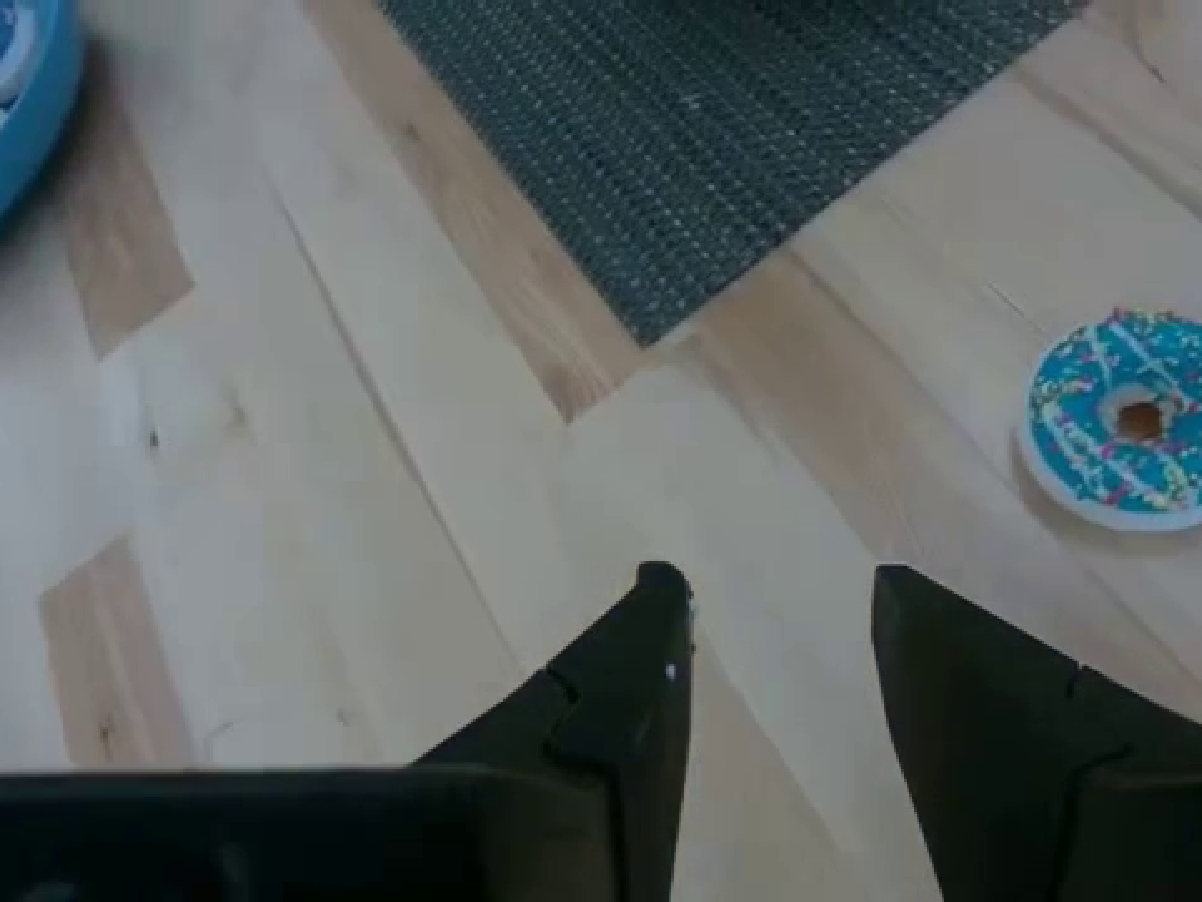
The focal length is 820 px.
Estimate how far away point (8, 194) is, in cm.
31.6
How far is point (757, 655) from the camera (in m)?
0.188
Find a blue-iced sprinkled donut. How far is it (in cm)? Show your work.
Pixel: (1145, 429)
Edge pixels: (1116, 528), (1181, 317)
Apparent size = √((1181 - 1116)² + (528 - 317)²) = 221 px
Real size ≈ 4.7 cm
Depth = focal length × real size / apparent size = 820 × 4.7 / 221 = 17.4 cm
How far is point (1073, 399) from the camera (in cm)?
16.9
